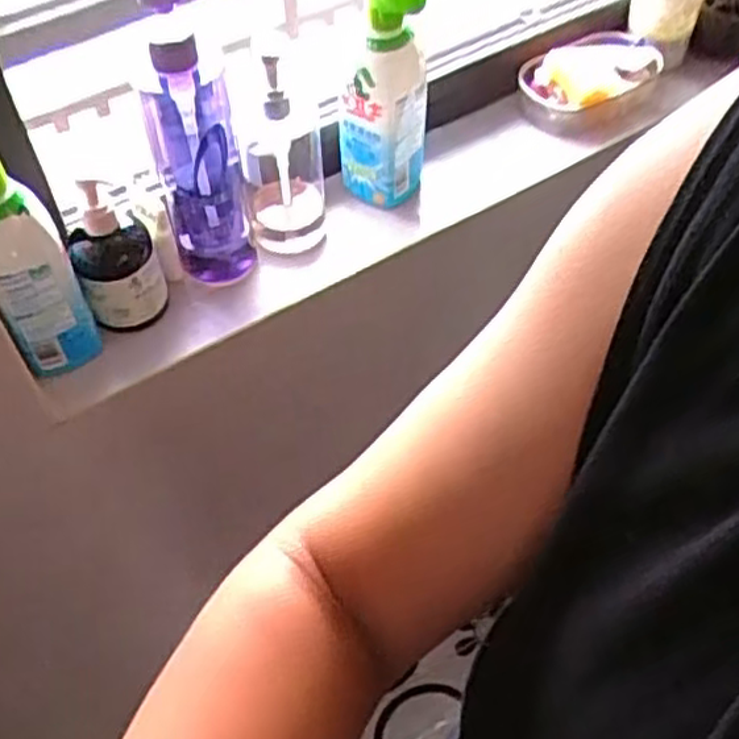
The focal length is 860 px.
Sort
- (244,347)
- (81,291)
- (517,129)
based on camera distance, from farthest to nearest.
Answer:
(517,129), (244,347), (81,291)

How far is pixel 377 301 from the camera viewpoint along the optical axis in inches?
32.10

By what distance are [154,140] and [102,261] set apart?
0.109 metres

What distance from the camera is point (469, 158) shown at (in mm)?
838

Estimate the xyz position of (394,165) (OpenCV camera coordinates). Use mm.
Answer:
(22, -182, 767)

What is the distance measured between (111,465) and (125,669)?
367 mm

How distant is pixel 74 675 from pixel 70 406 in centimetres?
44.6

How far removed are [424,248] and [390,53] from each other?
177 millimetres

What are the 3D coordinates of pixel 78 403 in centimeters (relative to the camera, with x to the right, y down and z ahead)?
(-23.2, 2.7, 67.5)

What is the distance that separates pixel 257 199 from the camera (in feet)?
2.603

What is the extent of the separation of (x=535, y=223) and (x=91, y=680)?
719 millimetres

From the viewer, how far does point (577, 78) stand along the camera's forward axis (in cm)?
84.2

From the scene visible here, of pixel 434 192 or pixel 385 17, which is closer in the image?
pixel 385 17

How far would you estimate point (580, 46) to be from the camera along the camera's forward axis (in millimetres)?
861

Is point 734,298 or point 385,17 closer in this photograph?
point 734,298

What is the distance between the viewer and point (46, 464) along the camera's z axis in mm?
719

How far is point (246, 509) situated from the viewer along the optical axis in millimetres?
975

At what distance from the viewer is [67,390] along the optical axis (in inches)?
26.35

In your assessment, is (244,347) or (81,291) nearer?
(81,291)

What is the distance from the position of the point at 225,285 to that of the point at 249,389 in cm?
10.8

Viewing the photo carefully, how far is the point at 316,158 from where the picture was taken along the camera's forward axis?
73.9 cm

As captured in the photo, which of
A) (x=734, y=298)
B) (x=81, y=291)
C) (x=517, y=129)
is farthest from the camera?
(x=517, y=129)

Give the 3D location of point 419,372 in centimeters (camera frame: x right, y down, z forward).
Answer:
(5.6, 0.3, 97.3)
